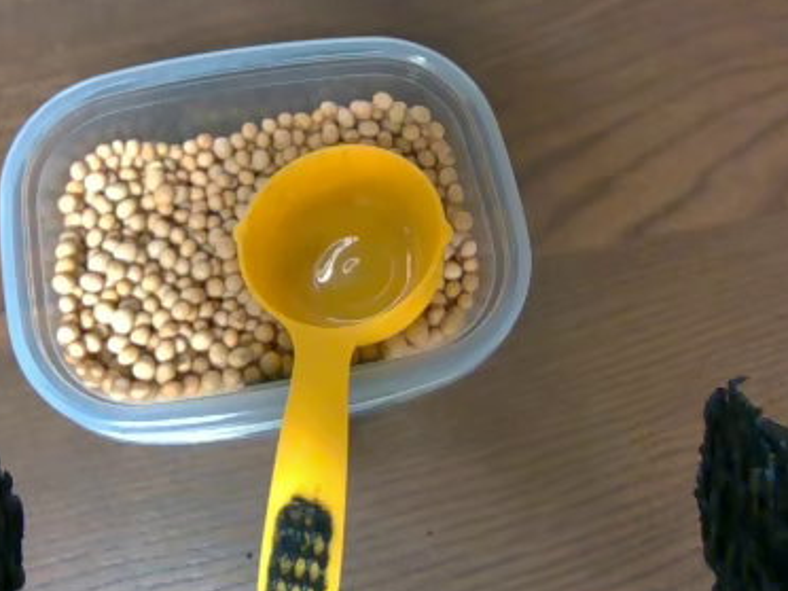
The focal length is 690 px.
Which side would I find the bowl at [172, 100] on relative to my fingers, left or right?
Confirmed: left.
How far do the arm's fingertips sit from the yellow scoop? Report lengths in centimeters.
roughly 14.7 cm
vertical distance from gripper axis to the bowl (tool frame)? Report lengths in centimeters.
That's 2.1 cm up, gripper frame.
